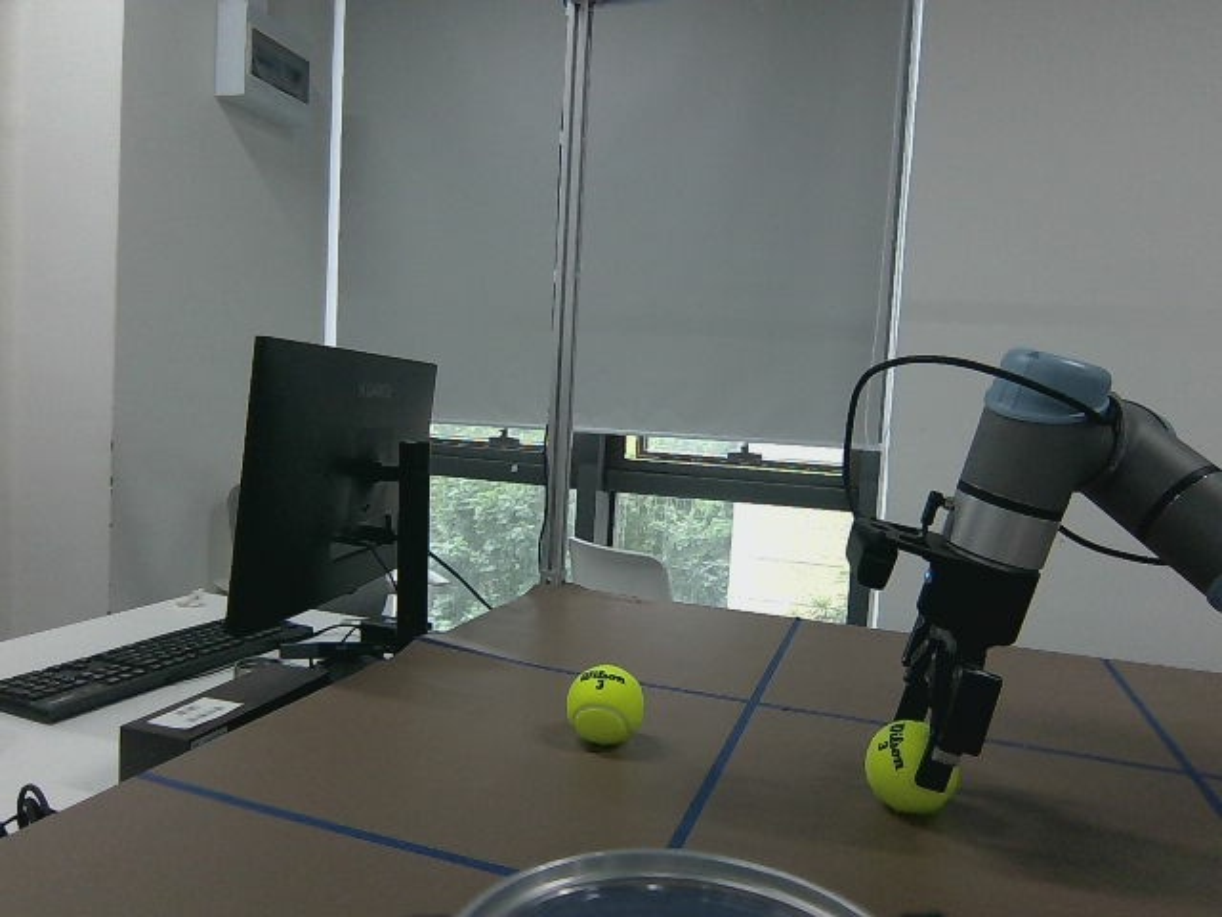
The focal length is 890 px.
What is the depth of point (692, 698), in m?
0.918
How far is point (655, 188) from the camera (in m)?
2.544
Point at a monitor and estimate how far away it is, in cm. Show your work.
Pixel: (333, 491)
Edge pixels: (328, 600), (352, 351)
Size in pixels = √((352 − 328)² + (600 − 351)²) = 250 px
Physical size ≈ 31.1 cm
Distance = focal length × physical size ÷ size in pixels = 890 × 31.1 ÷ 250 = 110.7 cm
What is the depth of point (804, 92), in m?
2.413
